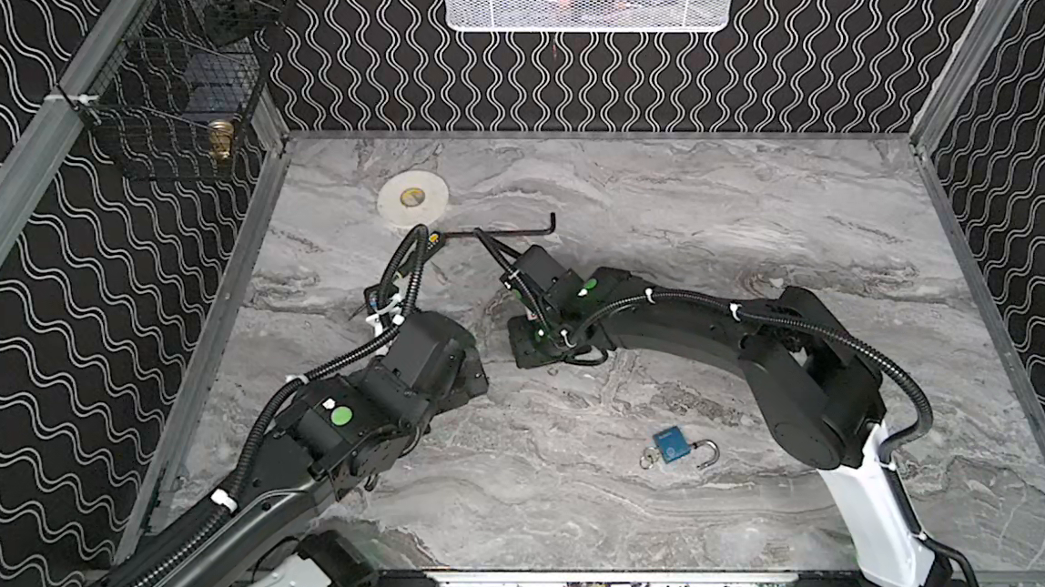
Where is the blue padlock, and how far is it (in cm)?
(672, 444), 87.4 cm
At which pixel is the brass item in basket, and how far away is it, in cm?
(221, 132), 82.7 cm
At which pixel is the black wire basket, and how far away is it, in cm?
(174, 86), 95.6 cm
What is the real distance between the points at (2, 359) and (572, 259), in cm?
69.0
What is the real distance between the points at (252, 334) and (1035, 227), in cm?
112.8
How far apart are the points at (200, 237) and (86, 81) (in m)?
0.35
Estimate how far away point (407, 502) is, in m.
0.84
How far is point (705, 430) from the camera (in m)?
0.90
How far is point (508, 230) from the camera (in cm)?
109.6
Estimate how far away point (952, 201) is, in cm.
119.2
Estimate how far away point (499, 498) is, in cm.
84.1
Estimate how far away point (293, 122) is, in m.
1.25
